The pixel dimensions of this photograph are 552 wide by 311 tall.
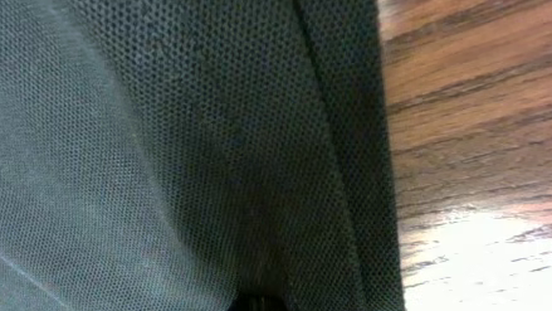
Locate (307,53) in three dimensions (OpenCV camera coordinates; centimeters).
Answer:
(0.5, -1.5, 6.1)

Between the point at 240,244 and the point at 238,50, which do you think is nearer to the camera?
the point at 238,50

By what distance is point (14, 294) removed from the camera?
0.129m

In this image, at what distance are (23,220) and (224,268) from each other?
2.38 inches

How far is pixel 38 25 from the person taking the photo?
2.87 inches

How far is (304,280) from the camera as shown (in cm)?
8.3

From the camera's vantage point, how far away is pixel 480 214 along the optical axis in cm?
6.9

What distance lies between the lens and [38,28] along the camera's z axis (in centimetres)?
7.3

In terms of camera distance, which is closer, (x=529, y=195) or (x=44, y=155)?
(x=529, y=195)

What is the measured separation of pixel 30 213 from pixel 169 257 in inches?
1.67

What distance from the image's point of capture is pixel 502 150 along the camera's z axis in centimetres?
6.3

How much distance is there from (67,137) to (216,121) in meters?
0.039

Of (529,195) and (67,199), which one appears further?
(67,199)

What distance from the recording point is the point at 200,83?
0.220 ft

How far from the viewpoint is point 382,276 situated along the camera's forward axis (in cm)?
7.8

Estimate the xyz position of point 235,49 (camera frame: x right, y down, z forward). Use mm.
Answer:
(-6, -16, 63)

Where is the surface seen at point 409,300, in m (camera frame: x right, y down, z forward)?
(0.026, 0.029, 0.081)

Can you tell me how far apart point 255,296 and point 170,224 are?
25 millimetres

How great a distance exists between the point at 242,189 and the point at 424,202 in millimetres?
32

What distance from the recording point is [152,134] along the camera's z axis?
7.4cm
